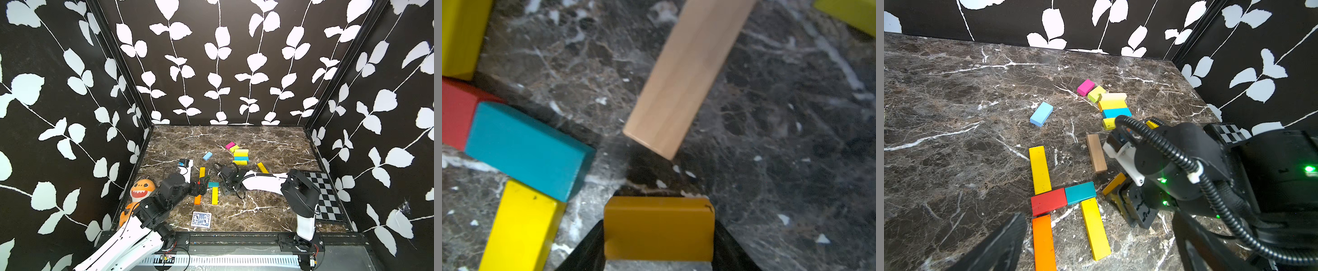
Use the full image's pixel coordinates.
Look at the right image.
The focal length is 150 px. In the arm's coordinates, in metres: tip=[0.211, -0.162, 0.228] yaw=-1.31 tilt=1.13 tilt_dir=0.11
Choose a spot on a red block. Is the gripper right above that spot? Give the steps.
Red block: at (1048, 201)
Where the gripper would land: (1058, 239)
Offset right in the picture ~ -0.028 m
Offset up in the picture ~ 0.052 m
Picture right, in the arm's axes = (cos(yaw), sin(yaw)) = (cos(-1.31), sin(-1.31)) = (0.258, -0.966)
Picture up, in the arm's axes = (-sin(yaw), cos(yaw)) = (0.966, 0.258)
Move = offset right * picture right + offset up * picture up = -0.028 * (0.258, -0.966) + 0.052 * (0.966, 0.258) = (0.043, 0.040) m
New position = tip + move = (0.211, -0.162) + (0.043, 0.040) = (0.254, -0.122) m
Length of the move = sqrt(0.043**2 + 0.040**2) = 0.059 m
Lined up (within 0.02 m)? 0.059 >= 0.02, so no
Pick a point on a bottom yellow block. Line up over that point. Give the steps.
Bottom yellow block: at (1095, 228)
Where the gripper would land: (1058, 239)
Offset right in the picture ~ 0.061 m
Offset up in the picture ~ 0.015 m
Picture right, in the arm's axes = (cos(yaw), sin(yaw)) = (cos(-1.31), sin(-1.31)) = (0.258, -0.966)
Picture up, in the arm's axes = (-sin(yaw), cos(yaw)) = (0.966, 0.258)
Move = offset right * picture right + offset up * picture up = 0.061 * (0.258, -0.966) + 0.015 * (0.966, 0.258) = (0.030, -0.055) m
New position = tip + move = (0.211, -0.162) + (0.030, -0.055) = (0.241, -0.217) m
Length of the move = sqrt(0.030**2 + (-0.055)**2) = 0.063 m
Lined up before moving (within 0.02 m)? 0.063 >= 0.02, so no
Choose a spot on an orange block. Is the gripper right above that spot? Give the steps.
Orange block: at (1044, 242)
Where the gripper would land: (1058, 239)
Offset right in the picture ~ -0.025 m
Offset up in the picture ~ -0.004 m
Picture right, in the arm's axes = (cos(yaw), sin(yaw)) = (cos(-1.31), sin(-1.31)) = (0.258, -0.966)
Picture up, in the arm's axes = (-sin(yaw), cos(yaw)) = (0.966, 0.258)
Move = offset right * picture right + offset up * picture up = -0.025 * (0.258, -0.966) + (-0.004) * (0.966, 0.258) = (-0.010, 0.023) m
New position = tip + move = (0.211, -0.162) + (-0.010, 0.023) = (0.201, -0.139) m
Length of the move = sqrt((-0.010)**2 + 0.023**2) = 0.025 m
Lined up (within 0.02 m)? 0.025 >= 0.02, so no
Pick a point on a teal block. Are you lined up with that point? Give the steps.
Teal block: at (1080, 193)
Where the gripper would land: (1058, 239)
Offset right in the picture ~ 0.029 m
Offset up in the picture ~ 0.071 m
Picture right, in the arm's axes = (cos(yaw), sin(yaw)) = (cos(-1.31), sin(-1.31)) = (0.258, -0.966)
Picture up, in the arm's axes = (-sin(yaw), cos(yaw)) = (0.966, 0.258)
Move = offset right * picture right + offset up * picture up = 0.029 * (0.258, -0.966) + 0.071 * (0.966, 0.258) = (0.076, -0.010) m
New position = tip + move = (0.211, -0.162) + (0.076, -0.010) = (0.287, -0.172) m
Length of the move = sqrt(0.076**2 + (-0.010)**2) = 0.077 m
Lined up (within 0.02 m)? 0.077 >= 0.02, so no
